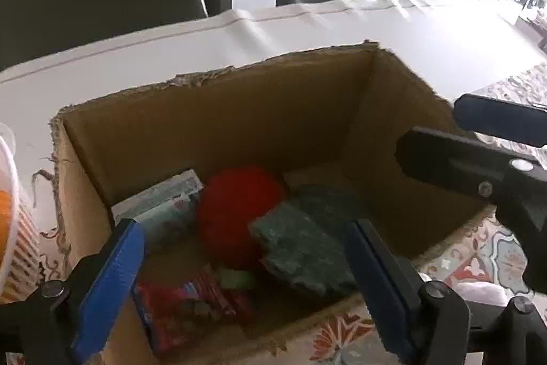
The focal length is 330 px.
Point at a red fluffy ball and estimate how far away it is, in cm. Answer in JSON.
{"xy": [240, 213], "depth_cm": 21.4}
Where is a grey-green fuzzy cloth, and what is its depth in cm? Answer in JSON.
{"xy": [304, 246], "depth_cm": 19.8}
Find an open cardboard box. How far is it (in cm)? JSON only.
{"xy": [227, 117], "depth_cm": 22.1}
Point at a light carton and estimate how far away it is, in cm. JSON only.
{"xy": [162, 203], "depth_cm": 22.8}
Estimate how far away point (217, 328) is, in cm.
21.6
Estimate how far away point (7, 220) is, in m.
0.196
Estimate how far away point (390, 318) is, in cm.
7.0
